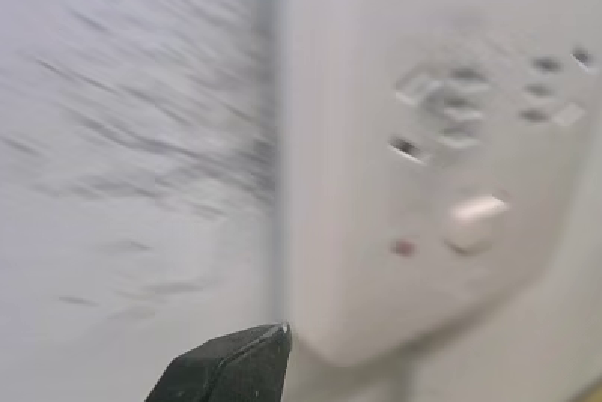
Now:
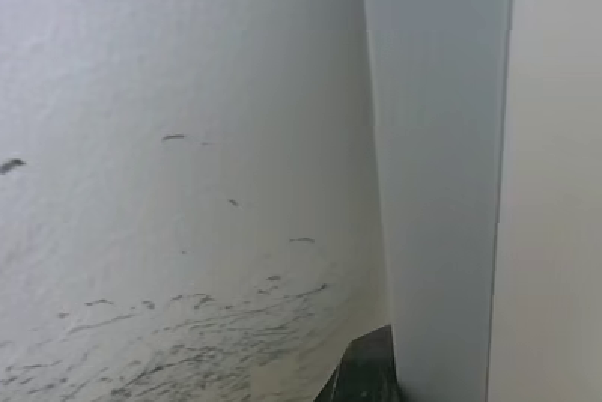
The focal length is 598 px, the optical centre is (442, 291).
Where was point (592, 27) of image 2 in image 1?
out of view
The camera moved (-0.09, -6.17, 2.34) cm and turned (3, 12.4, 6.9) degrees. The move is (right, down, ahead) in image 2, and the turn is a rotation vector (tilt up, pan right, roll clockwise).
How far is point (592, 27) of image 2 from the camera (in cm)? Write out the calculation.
In image 1: out of view, so can't triangulate
Depth ≈ 4.8 cm
